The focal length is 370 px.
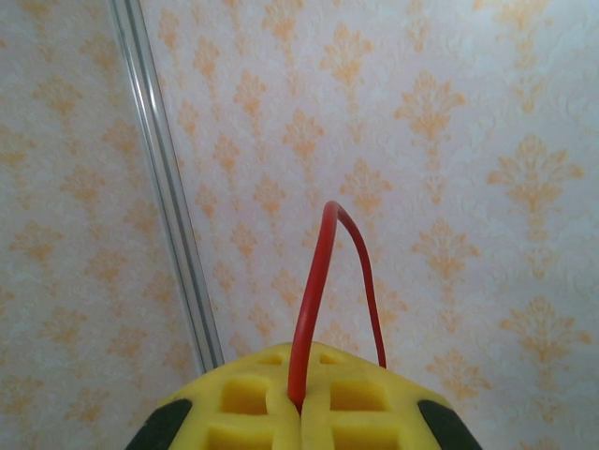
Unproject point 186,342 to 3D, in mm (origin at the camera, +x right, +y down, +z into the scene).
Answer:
(-200, 207, 626)

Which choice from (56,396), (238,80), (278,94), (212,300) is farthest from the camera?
(212,300)

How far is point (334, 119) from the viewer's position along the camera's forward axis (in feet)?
1.183

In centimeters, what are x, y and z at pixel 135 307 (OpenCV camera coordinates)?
(-26.1, 13.2, 56.5)

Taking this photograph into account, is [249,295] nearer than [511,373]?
No

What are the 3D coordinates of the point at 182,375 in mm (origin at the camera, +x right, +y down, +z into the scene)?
(-206, 262, 622)

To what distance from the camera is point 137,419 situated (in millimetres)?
565

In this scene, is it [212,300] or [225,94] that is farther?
[212,300]

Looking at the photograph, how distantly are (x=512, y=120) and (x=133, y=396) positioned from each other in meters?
0.617

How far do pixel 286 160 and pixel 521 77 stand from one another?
0.243m

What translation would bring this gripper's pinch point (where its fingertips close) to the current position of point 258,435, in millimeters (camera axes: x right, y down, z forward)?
(-8, -1, -35)

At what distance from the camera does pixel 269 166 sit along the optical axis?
1.450ft

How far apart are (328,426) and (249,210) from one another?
44.2 cm

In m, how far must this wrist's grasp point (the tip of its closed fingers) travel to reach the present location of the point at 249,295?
0.461

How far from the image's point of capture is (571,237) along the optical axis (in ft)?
0.822

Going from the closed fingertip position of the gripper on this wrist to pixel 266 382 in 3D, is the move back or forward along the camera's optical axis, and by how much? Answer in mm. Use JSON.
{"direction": "back", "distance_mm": 22}

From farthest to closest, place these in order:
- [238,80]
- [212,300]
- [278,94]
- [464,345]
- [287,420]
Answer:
[212,300]
[238,80]
[278,94]
[464,345]
[287,420]

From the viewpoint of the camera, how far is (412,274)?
13.58 inches

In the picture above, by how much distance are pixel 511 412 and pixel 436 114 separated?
0.260 metres

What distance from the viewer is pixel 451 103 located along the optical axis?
0.282 m

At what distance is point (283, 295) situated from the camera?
48.7 centimetres

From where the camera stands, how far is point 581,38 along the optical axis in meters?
0.222

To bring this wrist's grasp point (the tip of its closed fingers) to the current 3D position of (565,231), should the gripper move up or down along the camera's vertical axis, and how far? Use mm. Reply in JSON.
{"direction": "up", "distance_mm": 29}

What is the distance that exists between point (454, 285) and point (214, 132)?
1.170 feet

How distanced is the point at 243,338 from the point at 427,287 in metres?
0.346

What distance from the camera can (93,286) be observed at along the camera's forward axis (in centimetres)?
52.3

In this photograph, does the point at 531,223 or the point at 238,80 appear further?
the point at 238,80
